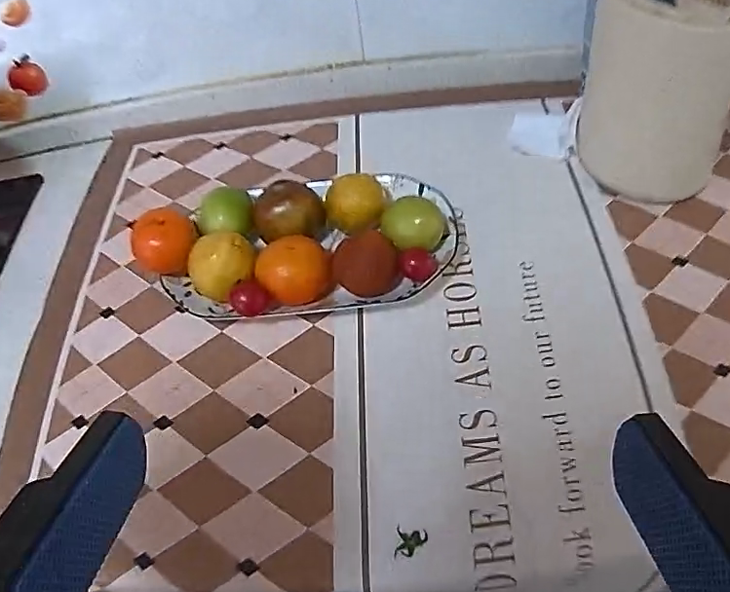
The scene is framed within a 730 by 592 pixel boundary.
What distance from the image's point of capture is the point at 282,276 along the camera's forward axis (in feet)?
1.594

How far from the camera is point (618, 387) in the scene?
44.1cm

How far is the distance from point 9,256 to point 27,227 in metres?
0.047

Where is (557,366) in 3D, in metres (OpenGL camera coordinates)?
(0.152, -0.058, -0.461)

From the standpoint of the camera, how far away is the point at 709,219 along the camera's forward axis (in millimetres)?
530

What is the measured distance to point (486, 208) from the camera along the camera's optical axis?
575mm

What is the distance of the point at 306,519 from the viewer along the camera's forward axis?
1.349ft

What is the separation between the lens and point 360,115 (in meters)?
0.690

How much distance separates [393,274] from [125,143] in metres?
0.444

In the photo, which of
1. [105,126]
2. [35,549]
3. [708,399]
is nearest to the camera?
[35,549]

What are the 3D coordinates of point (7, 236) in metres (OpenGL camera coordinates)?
(-0.436, 0.065, -0.639)

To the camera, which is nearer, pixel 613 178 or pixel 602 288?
pixel 602 288

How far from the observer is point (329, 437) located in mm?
450

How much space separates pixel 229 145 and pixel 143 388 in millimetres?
324

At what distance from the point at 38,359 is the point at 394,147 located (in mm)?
435

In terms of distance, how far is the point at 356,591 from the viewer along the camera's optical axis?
14.85 inches

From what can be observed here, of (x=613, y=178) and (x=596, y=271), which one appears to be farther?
(x=613, y=178)

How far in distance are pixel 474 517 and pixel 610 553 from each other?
0.101 meters

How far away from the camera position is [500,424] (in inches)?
17.28

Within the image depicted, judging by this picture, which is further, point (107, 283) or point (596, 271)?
point (107, 283)

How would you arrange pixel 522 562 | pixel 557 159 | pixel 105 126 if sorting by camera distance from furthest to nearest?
pixel 105 126 → pixel 557 159 → pixel 522 562

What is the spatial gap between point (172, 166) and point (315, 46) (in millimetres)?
220

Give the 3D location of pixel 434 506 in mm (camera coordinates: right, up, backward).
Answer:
(48, -150, -407)
